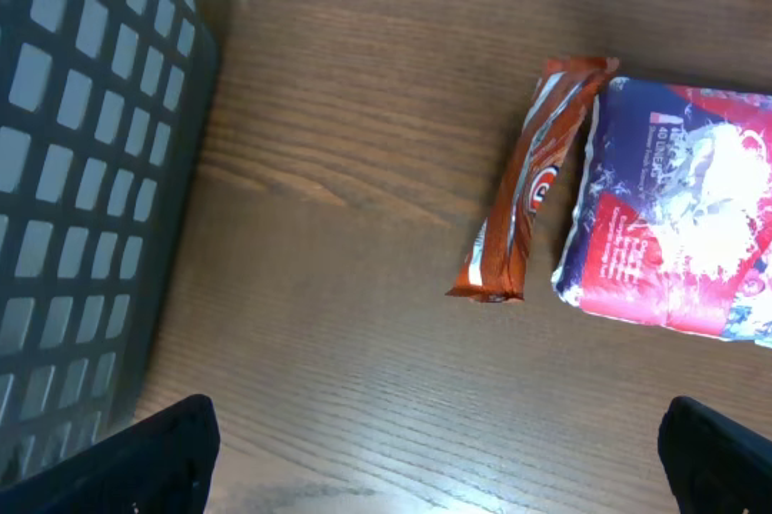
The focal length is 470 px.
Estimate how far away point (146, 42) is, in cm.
26.2
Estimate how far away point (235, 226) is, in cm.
33.7
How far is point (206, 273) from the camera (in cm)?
33.7
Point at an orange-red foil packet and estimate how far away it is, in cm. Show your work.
Pixel: (573, 77)
Opposite edges: (482, 301), (587, 57)
Size in pixels = sqrt((587 - 482)^2 + (301 - 57)^2) = 266 px
Physical size ≈ 17.2 cm
Depth = focal length * physical size / size in pixels = 470 * 17.2 / 266 = 30.4 cm
